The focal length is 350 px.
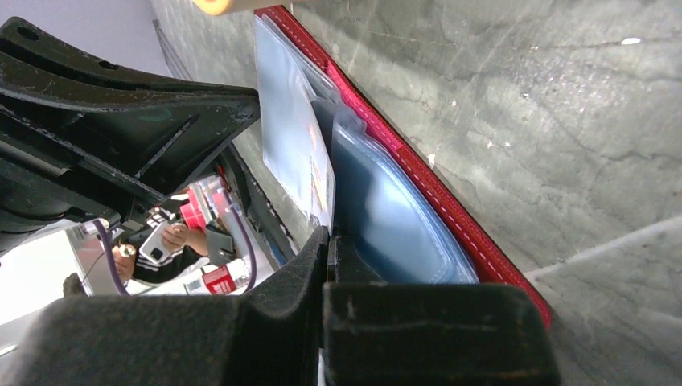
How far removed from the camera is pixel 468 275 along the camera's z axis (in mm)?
88

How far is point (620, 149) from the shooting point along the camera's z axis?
2.14 inches

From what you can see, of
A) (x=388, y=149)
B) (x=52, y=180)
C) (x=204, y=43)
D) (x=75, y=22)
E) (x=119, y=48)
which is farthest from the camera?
(x=119, y=48)

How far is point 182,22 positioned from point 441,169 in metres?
0.360

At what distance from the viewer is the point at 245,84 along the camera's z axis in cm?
22.9

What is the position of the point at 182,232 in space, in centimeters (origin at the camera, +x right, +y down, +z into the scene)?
(-62.6, 15.5, 132.3)

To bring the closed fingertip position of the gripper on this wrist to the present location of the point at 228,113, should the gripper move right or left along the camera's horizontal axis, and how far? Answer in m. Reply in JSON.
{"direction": "left", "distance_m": 0.061}

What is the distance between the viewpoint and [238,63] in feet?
0.747

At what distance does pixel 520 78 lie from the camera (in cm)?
6.4

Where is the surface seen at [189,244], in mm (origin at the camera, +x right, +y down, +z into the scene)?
(-638, 213, 1403)

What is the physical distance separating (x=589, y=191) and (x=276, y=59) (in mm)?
129

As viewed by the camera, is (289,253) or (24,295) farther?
(24,295)

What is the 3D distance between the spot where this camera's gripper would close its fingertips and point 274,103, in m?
0.072

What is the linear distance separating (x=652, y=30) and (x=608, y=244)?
0.116ft

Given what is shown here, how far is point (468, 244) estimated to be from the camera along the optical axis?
0.296 ft

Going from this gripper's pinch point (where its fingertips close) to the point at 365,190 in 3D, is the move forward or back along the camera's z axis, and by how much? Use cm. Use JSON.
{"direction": "back", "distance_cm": 3.2}

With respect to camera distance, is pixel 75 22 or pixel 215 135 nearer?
pixel 215 135

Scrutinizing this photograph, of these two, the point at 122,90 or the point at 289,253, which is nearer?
the point at 122,90

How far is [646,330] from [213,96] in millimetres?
192

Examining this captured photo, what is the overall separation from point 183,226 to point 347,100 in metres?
1.374

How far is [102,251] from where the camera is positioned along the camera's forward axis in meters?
0.892

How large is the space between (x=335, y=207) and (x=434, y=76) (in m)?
0.071

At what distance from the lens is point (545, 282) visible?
77 mm

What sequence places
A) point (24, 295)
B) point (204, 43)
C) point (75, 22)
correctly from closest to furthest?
1. point (204, 43)
2. point (75, 22)
3. point (24, 295)

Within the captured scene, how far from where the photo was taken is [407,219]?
0.103 meters

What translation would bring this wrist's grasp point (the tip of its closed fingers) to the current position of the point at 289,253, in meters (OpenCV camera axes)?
(-0.044, 0.036, 0.156)

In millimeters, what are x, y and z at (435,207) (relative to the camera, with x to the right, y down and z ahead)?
(24, 5, 96)
